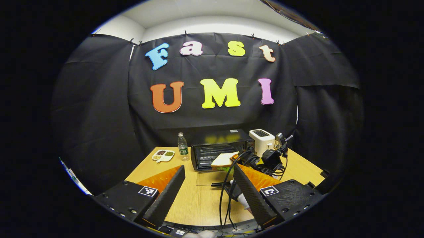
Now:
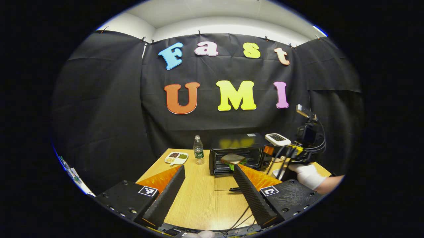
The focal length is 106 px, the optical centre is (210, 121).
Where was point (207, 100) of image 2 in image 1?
[192, 99]
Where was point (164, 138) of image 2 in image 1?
[151, 136]
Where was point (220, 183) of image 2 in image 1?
[203, 178]
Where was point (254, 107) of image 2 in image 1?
[238, 104]
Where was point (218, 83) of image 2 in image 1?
[202, 81]
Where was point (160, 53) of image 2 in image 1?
[147, 54]
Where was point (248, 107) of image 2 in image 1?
[232, 104]
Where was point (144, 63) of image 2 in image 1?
[131, 64]
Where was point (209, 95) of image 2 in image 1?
[193, 93]
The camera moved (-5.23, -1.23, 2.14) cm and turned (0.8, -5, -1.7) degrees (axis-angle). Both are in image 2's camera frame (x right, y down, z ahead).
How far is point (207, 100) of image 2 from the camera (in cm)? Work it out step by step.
Match in image 1: (192, 99)
Lens distortion: too large to triangulate
Depth ≈ 84.5 cm
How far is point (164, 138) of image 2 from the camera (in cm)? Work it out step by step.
Match in image 1: (151, 136)
Lens distortion: too large to triangulate
Depth ≈ 89.4 cm
